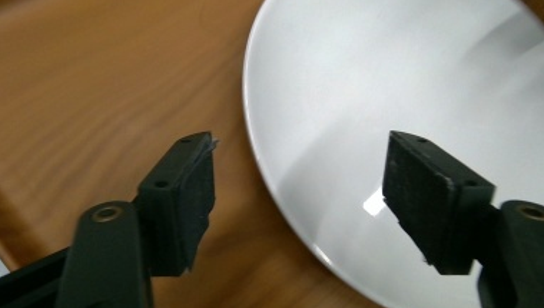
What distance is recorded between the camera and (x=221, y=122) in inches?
5.79

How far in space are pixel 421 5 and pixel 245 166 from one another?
0.490 feet

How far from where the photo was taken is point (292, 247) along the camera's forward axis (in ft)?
0.452

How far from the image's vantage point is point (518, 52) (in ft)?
0.619

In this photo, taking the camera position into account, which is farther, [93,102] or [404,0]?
[404,0]

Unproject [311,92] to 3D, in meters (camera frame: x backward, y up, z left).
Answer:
(-0.156, 0.031, -0.020)

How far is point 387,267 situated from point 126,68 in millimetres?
150

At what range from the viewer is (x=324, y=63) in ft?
0.531

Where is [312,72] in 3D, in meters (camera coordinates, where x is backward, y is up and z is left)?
(-0.158, 0.042, -0.021)

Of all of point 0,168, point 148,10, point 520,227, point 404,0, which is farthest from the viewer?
point 404,0

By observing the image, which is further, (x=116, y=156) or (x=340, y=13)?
(x=340, y=13)

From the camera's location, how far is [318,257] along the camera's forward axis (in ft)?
0.433

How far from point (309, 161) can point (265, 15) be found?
0.237 feet

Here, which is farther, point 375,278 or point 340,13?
point 340,13

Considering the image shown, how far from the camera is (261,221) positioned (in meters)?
0.138

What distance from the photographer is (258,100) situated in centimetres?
14.0

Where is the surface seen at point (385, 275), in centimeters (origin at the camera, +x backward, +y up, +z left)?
(-13.6, -5.4, -5.1)

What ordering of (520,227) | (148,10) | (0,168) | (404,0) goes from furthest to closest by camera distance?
(404,0)
(148,10)
(0,168)
(520,227)

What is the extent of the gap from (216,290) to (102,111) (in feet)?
0.299

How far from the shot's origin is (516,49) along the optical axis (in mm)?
189

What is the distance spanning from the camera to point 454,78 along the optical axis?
0.599ft

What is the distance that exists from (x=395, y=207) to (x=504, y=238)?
3.6cm

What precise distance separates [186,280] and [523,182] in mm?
183
